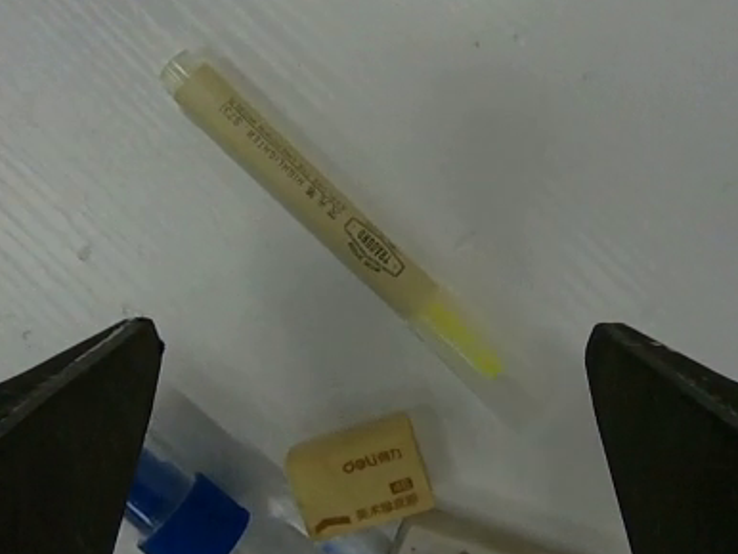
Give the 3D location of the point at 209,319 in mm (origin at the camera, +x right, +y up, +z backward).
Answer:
(-39, -10, -188)

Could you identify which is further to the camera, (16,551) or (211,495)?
(211,495)

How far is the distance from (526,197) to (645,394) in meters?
0.073

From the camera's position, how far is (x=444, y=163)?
0.584ft

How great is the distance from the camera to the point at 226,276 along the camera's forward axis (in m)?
0.185

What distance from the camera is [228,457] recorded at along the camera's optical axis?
0.642 ft

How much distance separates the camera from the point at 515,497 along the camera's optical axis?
19.7cm

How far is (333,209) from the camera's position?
0.579 ft

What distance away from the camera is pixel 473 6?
0.170 metres

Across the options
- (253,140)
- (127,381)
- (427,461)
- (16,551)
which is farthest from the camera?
(427,461)

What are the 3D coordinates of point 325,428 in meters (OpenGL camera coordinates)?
(-0.011, -0.038, -0.194)

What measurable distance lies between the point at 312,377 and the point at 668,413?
10.0cm

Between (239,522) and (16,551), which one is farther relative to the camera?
(239,522)

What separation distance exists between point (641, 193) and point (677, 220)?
11 millimetres

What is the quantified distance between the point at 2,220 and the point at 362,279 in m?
0.089

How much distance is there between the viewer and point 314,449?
188mm

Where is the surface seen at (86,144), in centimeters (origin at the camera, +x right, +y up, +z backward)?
(-6.7, 3.2, -17.8)

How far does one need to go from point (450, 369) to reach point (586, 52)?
0.272 feet

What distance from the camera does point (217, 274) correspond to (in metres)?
0.185

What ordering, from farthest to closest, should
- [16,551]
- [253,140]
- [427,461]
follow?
[427,461] > [253,140] > [16,551]

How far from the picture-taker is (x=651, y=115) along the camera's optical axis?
0.175 meters

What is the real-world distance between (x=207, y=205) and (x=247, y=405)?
5.2 cm
